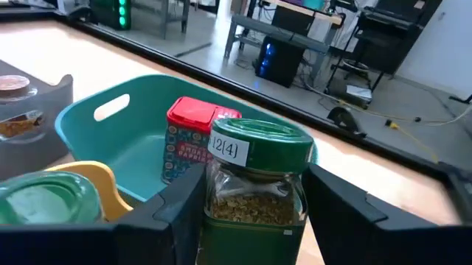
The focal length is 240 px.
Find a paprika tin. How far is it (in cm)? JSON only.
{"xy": [192, 113], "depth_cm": 22.2}
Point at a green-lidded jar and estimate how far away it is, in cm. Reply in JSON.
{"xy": [46, 197], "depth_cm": 10.5}
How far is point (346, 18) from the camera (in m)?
3.241
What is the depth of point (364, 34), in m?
3.269
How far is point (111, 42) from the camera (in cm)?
53.7
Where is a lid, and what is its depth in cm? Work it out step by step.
Pixel: (262, 146)
Opposite edges: (210, 136), (311, 154)
Size in the image = √((311 - 210)² + (154 - 136)²) = 103 px
Actual size ≈ 4.0 cm
Depth = focal length · actual size / size in the image = 240 · 4.0 / 103 = 9.3 cm
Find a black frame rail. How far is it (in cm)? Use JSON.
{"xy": [453, 177], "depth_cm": 36.2}
